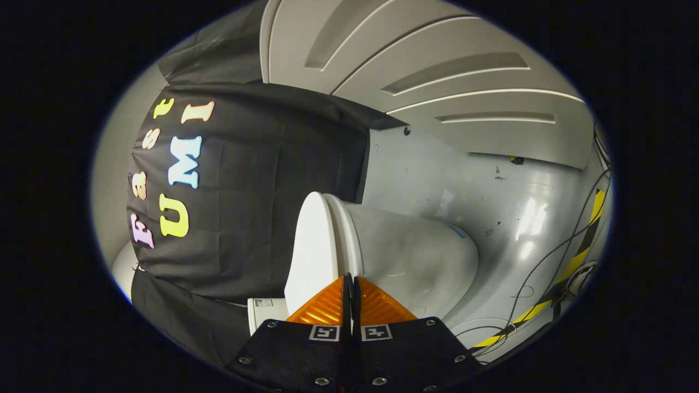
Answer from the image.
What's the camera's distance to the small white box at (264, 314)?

36.8 centimeters.

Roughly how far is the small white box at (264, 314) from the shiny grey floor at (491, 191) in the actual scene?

70.5 centimeters.

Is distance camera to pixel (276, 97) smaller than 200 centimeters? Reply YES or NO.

YES.

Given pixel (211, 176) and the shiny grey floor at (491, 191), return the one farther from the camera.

Pixel (211, 176).

